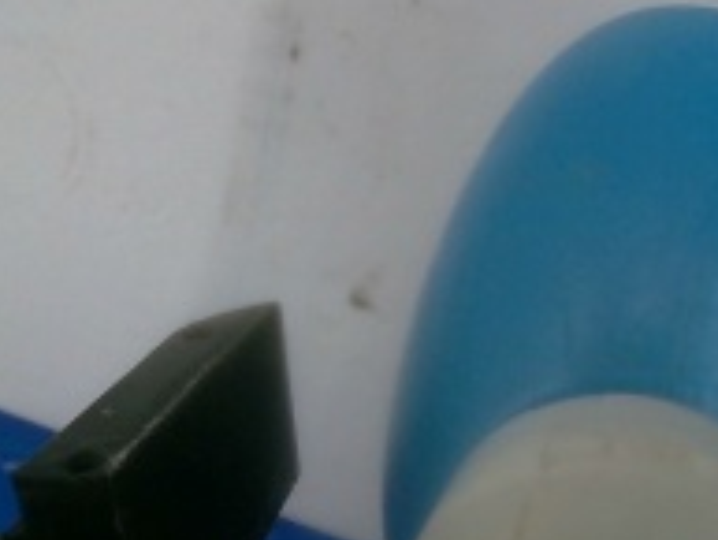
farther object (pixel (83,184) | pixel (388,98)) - Pixel (83,184)
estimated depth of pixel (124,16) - 26.4 centimeters
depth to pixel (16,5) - 27.5 centimeters
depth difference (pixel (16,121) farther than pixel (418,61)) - 4.8 centimeters
